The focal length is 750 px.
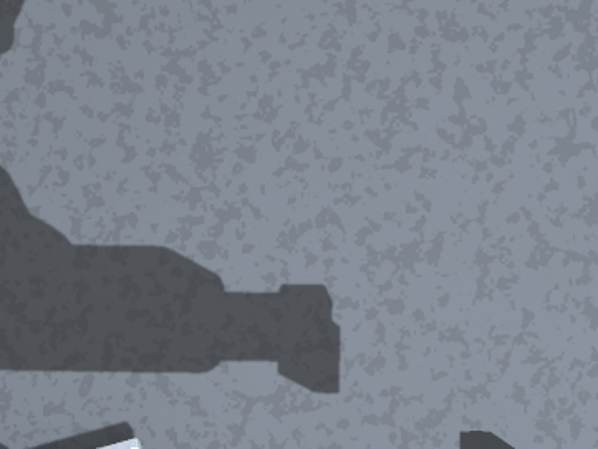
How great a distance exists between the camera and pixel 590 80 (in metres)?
0.227

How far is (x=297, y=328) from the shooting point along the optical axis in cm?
22.1

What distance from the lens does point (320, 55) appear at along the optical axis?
0.218 m

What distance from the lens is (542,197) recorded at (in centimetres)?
22.7

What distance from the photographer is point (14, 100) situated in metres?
0.208

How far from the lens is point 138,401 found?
0.217 m

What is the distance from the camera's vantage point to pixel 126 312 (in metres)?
0.215

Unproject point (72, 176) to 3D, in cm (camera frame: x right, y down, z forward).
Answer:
(-6.6, -1.4, 21.2)

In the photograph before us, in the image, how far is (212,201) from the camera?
216 millimetres

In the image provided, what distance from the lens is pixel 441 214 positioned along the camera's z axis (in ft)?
0.736

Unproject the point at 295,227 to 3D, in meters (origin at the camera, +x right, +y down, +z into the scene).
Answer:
(-0.001, 0.001, 0.220)
